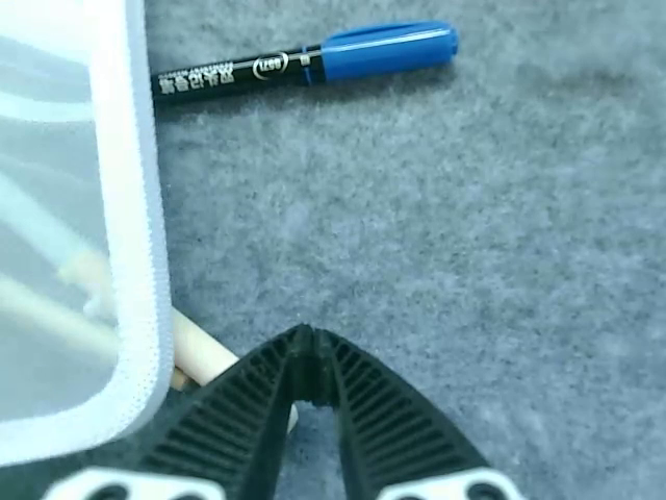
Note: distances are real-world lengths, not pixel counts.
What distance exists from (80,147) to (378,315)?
0.109 meters

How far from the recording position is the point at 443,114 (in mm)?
145

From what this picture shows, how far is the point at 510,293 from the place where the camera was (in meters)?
0.134

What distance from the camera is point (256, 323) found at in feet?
0.458

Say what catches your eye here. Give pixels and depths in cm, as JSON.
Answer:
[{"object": "blue-capped pen", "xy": [312, 64], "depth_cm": 14.1}]

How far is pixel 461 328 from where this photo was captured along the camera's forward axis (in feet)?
0.438

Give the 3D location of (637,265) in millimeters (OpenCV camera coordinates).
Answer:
(82, 4, 132)

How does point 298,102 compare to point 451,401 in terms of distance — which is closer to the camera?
point 451,401

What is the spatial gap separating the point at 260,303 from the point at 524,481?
87 mm

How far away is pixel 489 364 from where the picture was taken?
13.1 cm

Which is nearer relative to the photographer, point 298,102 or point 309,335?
point 309,335

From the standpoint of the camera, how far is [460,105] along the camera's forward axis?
145mm

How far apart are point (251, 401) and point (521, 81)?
0.396 feet

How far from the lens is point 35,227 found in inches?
5.74

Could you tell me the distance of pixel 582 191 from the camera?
0.137m

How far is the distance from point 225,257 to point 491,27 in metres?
0.110

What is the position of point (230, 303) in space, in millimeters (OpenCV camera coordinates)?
(-35, 16, 141)

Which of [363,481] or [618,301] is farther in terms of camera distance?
[618,301]
